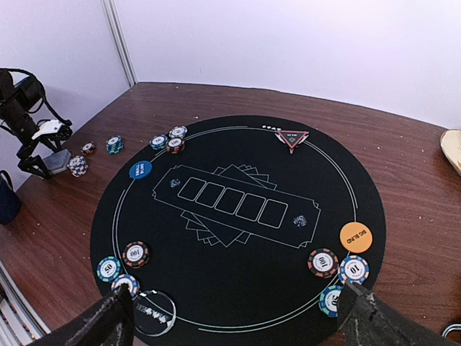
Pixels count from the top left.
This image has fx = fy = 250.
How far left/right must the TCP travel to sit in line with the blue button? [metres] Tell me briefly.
Roughly 0.185 m left for the blue button.
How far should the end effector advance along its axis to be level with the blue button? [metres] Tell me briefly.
Around 0.351 m forward.
